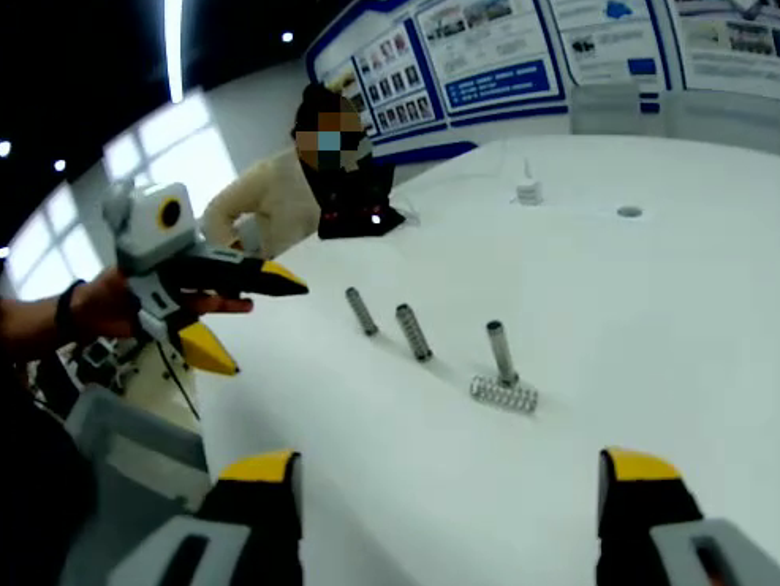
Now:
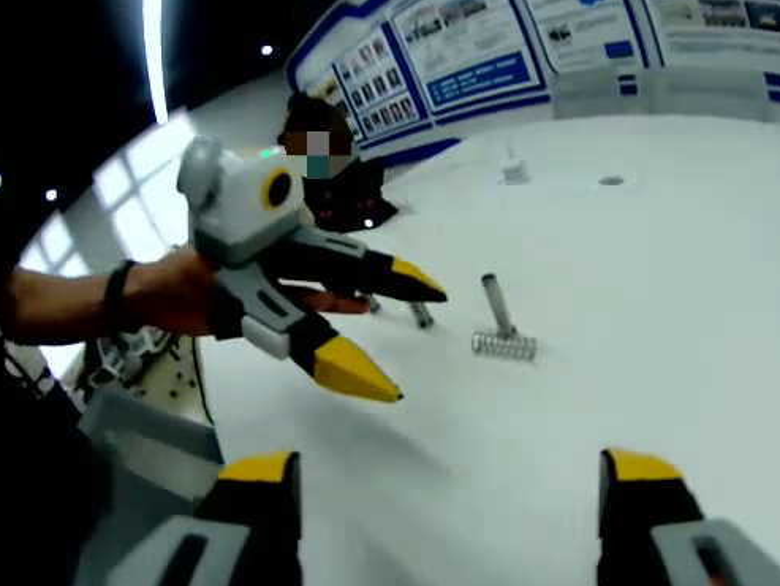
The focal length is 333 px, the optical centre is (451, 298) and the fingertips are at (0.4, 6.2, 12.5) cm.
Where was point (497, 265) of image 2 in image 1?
[503, 298]
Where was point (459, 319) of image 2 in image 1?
[459, 354]
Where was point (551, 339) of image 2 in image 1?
[553, 391]
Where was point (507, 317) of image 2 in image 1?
[509, 364]
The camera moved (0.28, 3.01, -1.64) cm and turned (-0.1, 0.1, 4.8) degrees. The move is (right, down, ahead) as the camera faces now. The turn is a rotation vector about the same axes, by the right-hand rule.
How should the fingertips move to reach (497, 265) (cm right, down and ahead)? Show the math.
In image 1: (503, 298)
Lens distortion: small
Corrected for the turn = (503, 298) rotated by (0.1, -0.1, -4.8) degrees = (502, 293)
Shift in y = 293 - 265 = 28 px
Pixels from centre = 293 - 298 = -5 px
Depth = (focal length * move down - pixels from centre * move ahead) / shift = (333 * 3.01 - (-5) * (-1.64)) / 28 = (1002.33 - 8.2) / 28 = 994.13 / 28 = 35.5 cm
Right of the camera = (x - centre x) * depth / focal length = (497 - 451) * 35.5 / 333 = 4.9 cm
Down from the camera = (y - centre y) * depth / focal length = (265 - 298) * 35.5 / 333 = -3.5 cm
From the fingertips = (right, down, depth) - fingertips = (4.9, -3.5, 35.5) - (0.4, 6.2, 12.5) = (4.5, -9.7, 23.0) cm
Between the fingers? no
